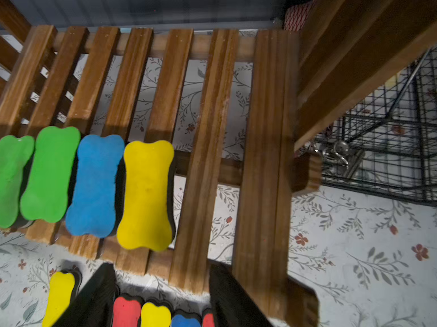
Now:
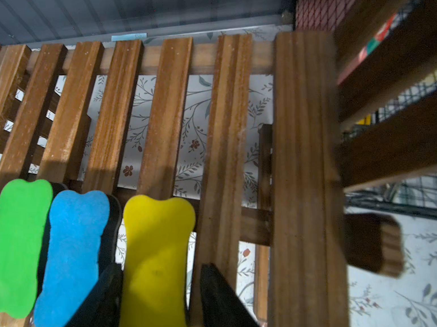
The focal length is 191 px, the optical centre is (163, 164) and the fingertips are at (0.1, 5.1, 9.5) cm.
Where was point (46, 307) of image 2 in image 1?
[75, 214]
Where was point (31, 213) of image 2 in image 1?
[63, 150]
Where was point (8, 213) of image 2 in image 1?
[44, 150]
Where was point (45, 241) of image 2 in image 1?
[74, 170]
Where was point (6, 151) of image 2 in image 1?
[36, 110]
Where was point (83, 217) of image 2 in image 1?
[104, 153]
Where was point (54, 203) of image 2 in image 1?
[81, 143]
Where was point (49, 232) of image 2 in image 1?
[77, 163]
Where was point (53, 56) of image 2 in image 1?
[77, 36]
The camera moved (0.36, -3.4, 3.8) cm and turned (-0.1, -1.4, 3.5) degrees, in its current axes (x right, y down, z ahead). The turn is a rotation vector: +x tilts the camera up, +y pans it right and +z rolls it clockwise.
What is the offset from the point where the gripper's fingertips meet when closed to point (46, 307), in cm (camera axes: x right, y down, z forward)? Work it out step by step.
Same point in image 1: (75, 214)
Lens distortion: small
With the camera's turn undone = (75, 214) rotated by (0.1, 1.4, -3.5) degrees = (84, 218)
Shift in y = 218 - 307 = -89 px
Pixels from centre = 218 - 164 = 54 px
Depth = (focal length * move down - pixels from centre * move ahead) / shift = (191 * (-3.4) - 54 * 3.8) / (-89) = (-649.4 - 205.2) / (-89) = -854.6 / (-89) = 9.6 cm
Right of the camera ~ -5.9 cm
Down from the camera ~ 6.8 cm
Offset = (right, down, depth) - fingertips = (-5.9, 6.8, 9.6) - (0.1, 5.1, 9.5) = (-6.0, 1.7, 0.1) cm
Is that point where the fingertips would close? no
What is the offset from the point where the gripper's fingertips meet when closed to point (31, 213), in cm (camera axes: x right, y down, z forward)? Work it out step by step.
Same point in image 1: (63, 150)
Lens distortion: small
With the camera's turn undone = (63, 150) rotated by (0.1, 1.4, -3.5) degrees = (68, 156)
Shift in y = 156 - 213 = -57 px
Pixels from centre = 156 - 164 = -8 px
Depth = (focal length * move down - pixels from centre * move ahead) / shift = (191 * (-3.4) - (-8) * 3.8) / (-57) = (-649.4 - (-30.4)) / (-57) = -619 / (-57) = 10.9 cm
Right of the camera ~ -7.5 cm
Down from the camera ~ 2.6 cm
Offset = (right, down, depth) - fingertips = (-7.5, 2.6, 10.9) - (0.1, 5.1, 9.5) = (-7.6, -2.5, 1.4) cm
Is that point where the fingertips would close? no
